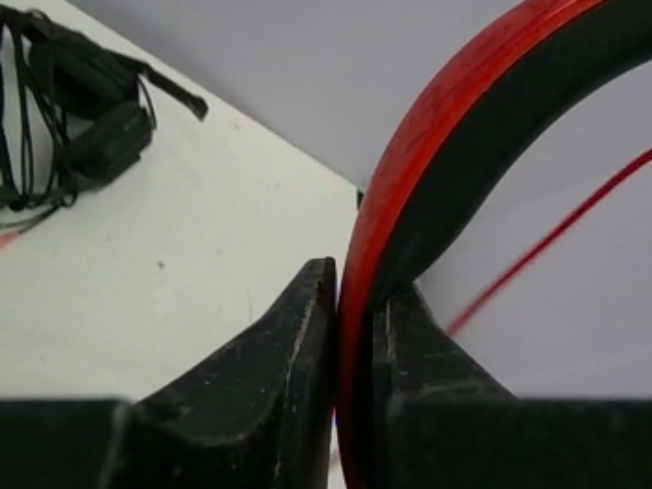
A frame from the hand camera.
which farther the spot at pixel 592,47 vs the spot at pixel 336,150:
the spot at pixel 336,150
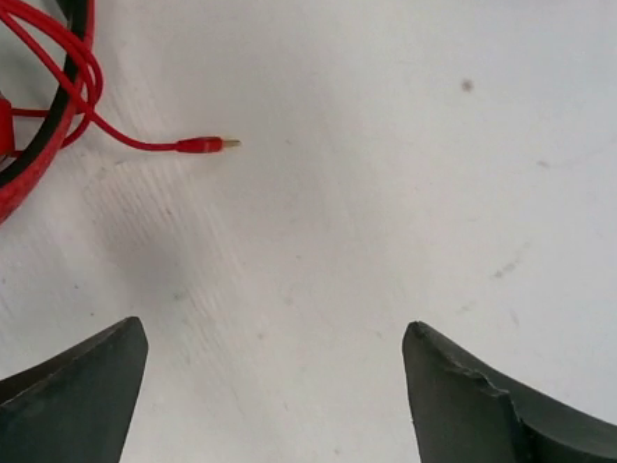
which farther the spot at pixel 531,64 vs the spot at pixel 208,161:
the spot at pixel 531,64
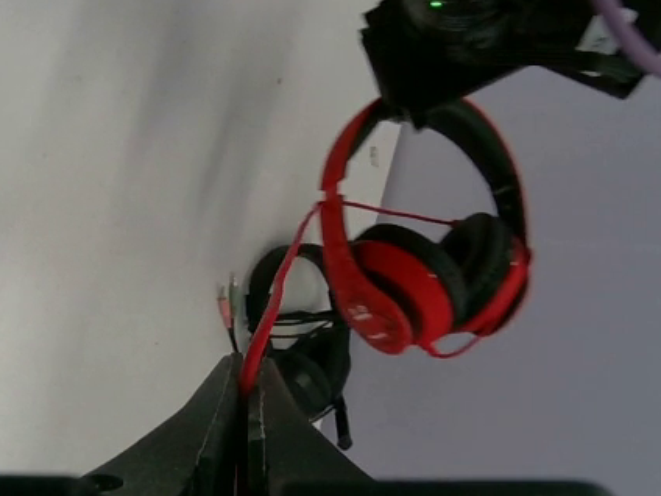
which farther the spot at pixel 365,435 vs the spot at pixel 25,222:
the spot at pixel 365,435
